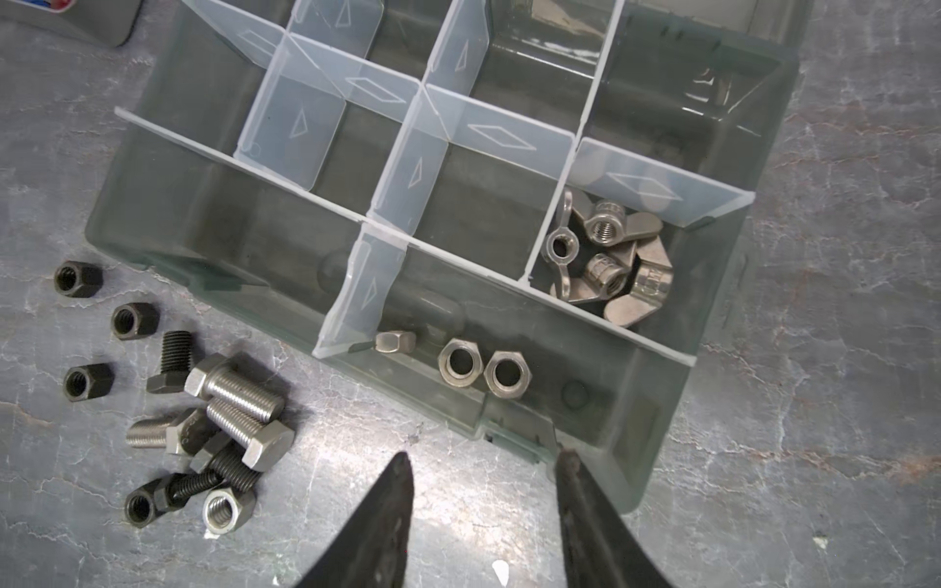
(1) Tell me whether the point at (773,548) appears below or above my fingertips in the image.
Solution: below
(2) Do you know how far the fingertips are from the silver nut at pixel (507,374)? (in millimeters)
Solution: 89 mm
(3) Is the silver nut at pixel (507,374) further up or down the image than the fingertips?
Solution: up
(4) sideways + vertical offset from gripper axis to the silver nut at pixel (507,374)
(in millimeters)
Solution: right 15 mm; down 34 mm
